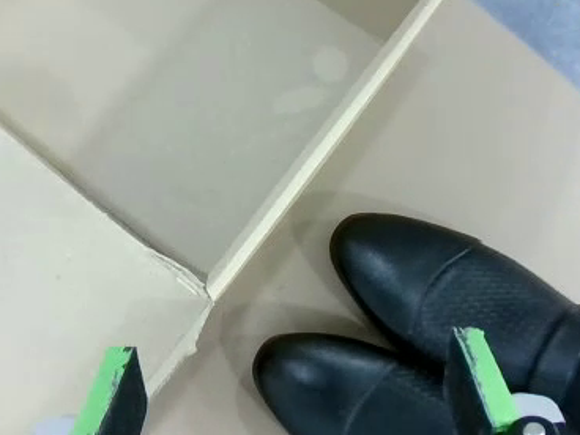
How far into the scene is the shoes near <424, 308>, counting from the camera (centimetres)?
Along the camera's viewing axis, the shoes near <424, 308> is 32.2 cm out.
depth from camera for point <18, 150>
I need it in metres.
The camera is separated from point <18, 150> by 0.229 m.
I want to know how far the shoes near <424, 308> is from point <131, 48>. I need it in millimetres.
A straight line from the shoes near <424, 308> to point <131, 48> would be 253 mm long.
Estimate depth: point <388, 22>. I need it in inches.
Measured from the camera, point <388, 22> is 14.1 in away.
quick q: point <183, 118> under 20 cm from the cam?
no
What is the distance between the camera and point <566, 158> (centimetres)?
Along the camera's viewing axis, point <566, 158> is 39.7 cm out.
